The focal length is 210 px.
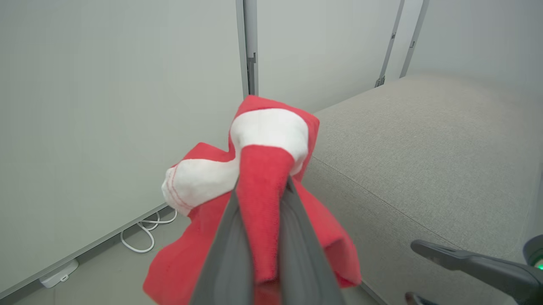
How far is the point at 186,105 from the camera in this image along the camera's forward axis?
0.63 meters

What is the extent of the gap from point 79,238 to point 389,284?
805 millimetres

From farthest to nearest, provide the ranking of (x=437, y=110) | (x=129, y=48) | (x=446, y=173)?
1. (x=437, y=110)
2. (x=129, y=48)
3. (x=446, y=173)

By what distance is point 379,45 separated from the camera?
1.21 meters

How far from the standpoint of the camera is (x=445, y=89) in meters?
0.75

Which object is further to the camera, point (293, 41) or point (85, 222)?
point (293, 41)

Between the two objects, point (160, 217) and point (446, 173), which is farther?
point (160, 217)

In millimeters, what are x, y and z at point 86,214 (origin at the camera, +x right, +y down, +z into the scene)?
(-516, 192, 556)

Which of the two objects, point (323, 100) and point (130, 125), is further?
point (323, 100)

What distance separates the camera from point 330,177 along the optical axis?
46.3 centimetres

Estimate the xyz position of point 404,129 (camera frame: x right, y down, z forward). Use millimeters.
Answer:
(344, -43, 527)

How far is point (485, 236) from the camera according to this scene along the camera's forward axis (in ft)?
1.01

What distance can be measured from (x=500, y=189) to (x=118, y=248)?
1.02 meters

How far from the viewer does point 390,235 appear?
37.2cm

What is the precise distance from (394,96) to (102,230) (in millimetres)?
1040

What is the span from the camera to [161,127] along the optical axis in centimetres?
60.2

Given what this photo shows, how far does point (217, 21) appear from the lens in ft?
1.91

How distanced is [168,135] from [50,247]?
0.43 meters

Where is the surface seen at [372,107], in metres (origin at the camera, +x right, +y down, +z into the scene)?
(0.317, -0.122, 0.646)

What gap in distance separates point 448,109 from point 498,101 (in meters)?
0.26

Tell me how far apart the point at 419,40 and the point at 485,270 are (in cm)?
141.5

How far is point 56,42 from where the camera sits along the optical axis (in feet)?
1.25

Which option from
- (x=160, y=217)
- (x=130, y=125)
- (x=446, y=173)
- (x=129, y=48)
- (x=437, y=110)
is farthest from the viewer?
(x=160, y=217)
